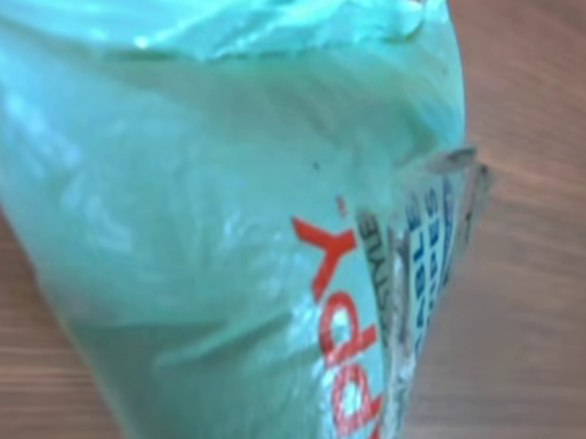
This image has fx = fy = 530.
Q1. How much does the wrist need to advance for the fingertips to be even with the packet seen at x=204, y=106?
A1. 38 millimeters ahead.

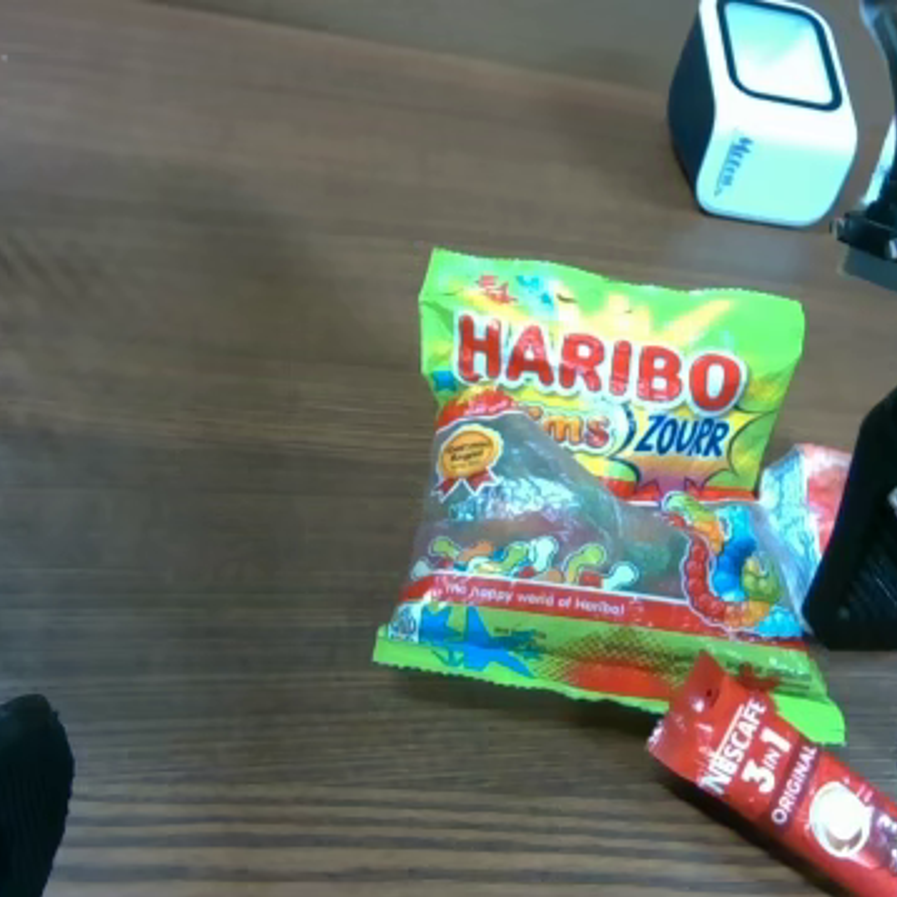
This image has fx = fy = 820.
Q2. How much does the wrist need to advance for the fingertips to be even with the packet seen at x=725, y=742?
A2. 95 millimeters ahead.

